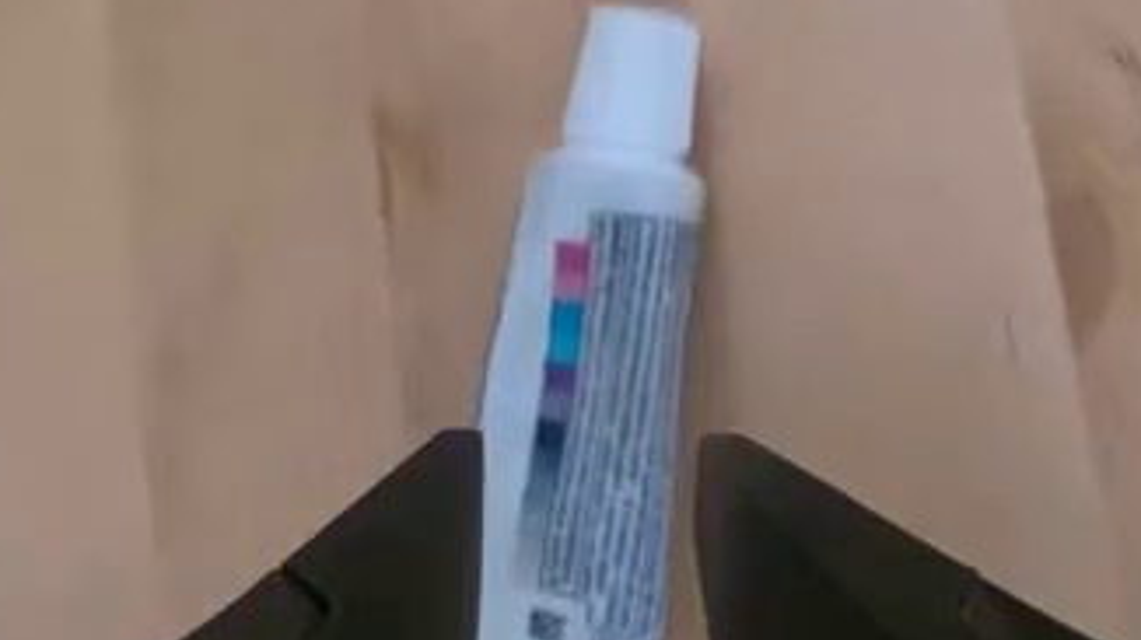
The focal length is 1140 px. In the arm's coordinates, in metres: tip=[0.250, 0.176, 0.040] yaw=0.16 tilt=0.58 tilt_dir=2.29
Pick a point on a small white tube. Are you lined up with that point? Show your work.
Small white tube: pixel (589, 393)
Where the gripper would land: (701, 460)
Gap right in the image ≈ -0.012 m
Gap up in the image ≈ 0.008 m
Image right, in the arm's axes = (cos(yaw), sin(yaw)) = (cos(0.16), sin(0.16)) = (0.987, 0.159)
Image up, in the arm's axes = (-sin(yaw), cos(yaw)) = (-0.159, 0.987)
Move = gap right × image right + gap up × image up = -0.012 × (0.987, 0.159) + 0.008 × (-0.159, 0.987) = (-0.013, 0.006) m
New position = tip + move = (0.250, 0.176) + (-0.013, 0.006) = (0.237, 0.182) m
Length of the move = √((-0.013)² + 0.006²) = 0.014 m
Lined up (within 0.02 m)? 0.014 < 0.02, so yes
